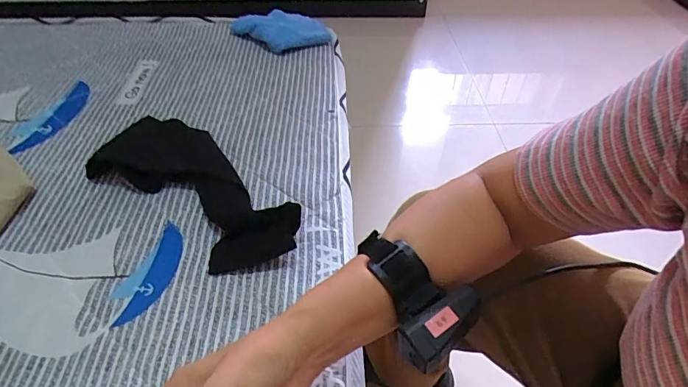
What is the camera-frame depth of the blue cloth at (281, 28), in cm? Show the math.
Edges: (230, 25), (332, 40)
Real size parallel to the image plane ≈ 18.5 cm
Size in pixels = √((332 − 230)² + (40 − 25)²) = 103 px
Focal length ≈ 420 px
Depth = focal length × real size / size in pixels = 420 × 18.5 / 103 = 75.4 cm
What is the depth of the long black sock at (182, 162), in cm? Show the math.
Edges: (120, 132), (278, 256)
Real size parallel to the image plane ≈ 22.7 cm
Size in pixels = √((278 − 120)² + (256 − 132)²) = 201 px
Depth = focal length × real size / size in pixels = 420 × 22.7 / 201 = 47.4 cm
